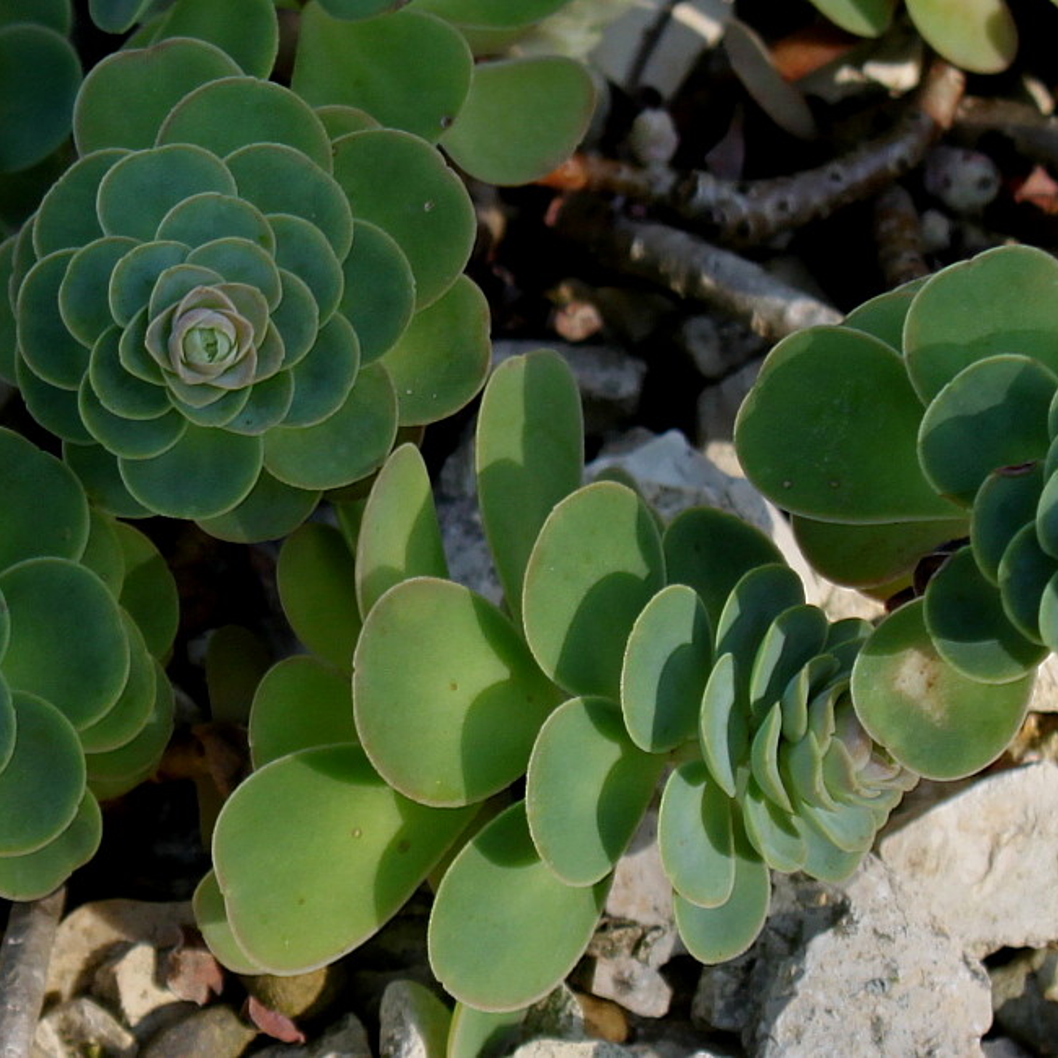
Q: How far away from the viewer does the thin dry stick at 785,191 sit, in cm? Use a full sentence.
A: From where the picture was taken, the thin dry stick at 785,191 is about 31.3 centimeters away.
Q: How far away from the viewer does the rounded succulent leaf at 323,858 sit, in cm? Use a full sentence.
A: From where the picture was taken, the rounded succulent leaf at 323,858 is about 23.9 centimeters away.
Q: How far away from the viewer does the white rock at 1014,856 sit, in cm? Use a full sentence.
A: From where the picture was taken, the white rock at 1014,856 is about 26.1 centimeters away.
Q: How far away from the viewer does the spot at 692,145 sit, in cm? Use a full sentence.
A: From where the picture was taken, the spot at 692,145 is about 33.3 centimeters away.
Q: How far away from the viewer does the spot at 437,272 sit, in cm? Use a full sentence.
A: From where the picture was taken, the spot at 437,272 is about 24.4 centimeters away.
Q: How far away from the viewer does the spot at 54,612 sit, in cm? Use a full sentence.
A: From where the picture was taken, the spot at 54,612 is about 23.6 centimeters away.
